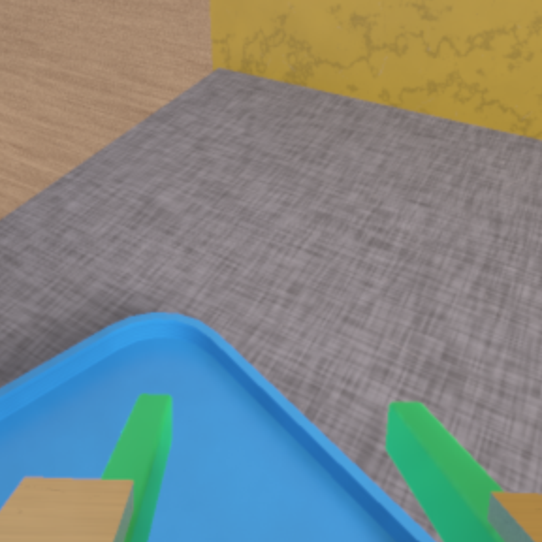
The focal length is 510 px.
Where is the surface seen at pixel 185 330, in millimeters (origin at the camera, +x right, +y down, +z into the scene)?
(-51, 35, 294)

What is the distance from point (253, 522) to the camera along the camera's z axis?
230mm

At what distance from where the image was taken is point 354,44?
514 millimetres

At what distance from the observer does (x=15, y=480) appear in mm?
235

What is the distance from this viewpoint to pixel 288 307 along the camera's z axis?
1.078 feet

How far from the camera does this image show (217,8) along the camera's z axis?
55.5 cm

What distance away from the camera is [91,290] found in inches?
13.07

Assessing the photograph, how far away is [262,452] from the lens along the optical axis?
0.833ft

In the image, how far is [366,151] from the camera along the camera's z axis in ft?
1.535

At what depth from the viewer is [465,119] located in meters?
0.512

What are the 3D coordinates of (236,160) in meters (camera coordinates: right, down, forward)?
(-0.032, -0.097, 0.452)
